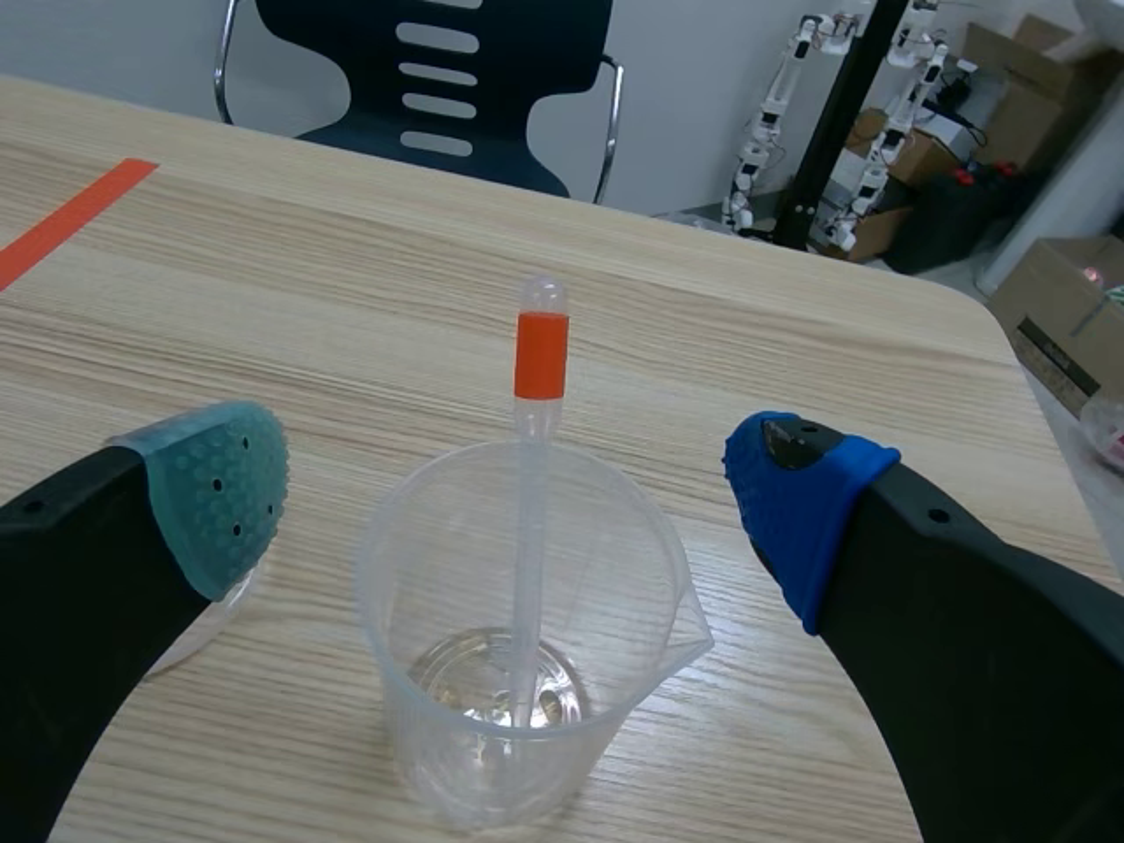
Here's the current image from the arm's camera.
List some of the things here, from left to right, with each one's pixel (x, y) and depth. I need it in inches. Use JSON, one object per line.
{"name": "red tape strip", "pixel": [67, 220], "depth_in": 14.0}
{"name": "black chair", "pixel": [455, 86], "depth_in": 37.9}
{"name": "red tape strip", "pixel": [541, 338], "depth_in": 6.5}
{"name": "clear plastic beaker", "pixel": [589, 691], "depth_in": 9.0}
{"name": "cardboard box", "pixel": [924, 157], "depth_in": 65.8}
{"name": "cardboard box", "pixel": [1045, 104], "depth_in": 65.4}
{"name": "cardboard box", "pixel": [1059, 324], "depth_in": 59.7}

